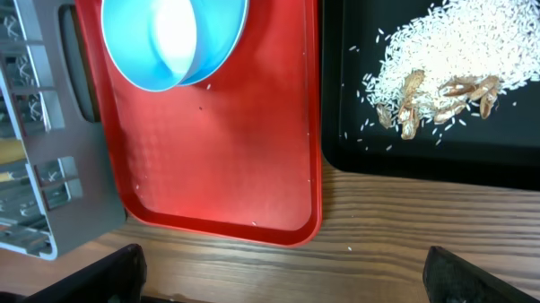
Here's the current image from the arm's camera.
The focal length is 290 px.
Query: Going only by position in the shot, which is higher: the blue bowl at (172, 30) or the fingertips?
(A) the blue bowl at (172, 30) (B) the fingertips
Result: A
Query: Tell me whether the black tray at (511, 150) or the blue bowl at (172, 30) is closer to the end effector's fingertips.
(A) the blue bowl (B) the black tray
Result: B
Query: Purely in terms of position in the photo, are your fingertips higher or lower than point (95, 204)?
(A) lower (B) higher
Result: A
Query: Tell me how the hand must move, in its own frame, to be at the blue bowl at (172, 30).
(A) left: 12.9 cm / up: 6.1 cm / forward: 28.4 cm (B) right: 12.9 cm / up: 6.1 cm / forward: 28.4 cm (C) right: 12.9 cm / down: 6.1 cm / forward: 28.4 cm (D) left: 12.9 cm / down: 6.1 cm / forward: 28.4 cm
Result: A
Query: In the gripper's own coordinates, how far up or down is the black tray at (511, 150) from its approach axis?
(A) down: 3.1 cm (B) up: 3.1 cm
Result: A
